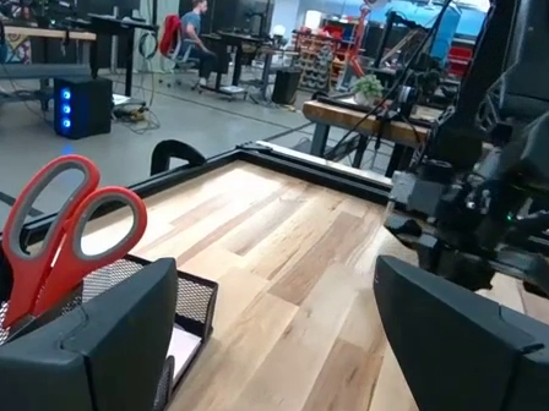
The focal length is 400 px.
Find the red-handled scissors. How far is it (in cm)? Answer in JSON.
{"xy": [45, 278], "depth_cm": 22.2}
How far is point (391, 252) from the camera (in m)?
0.56
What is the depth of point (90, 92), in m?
3.53
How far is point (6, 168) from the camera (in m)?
2.72
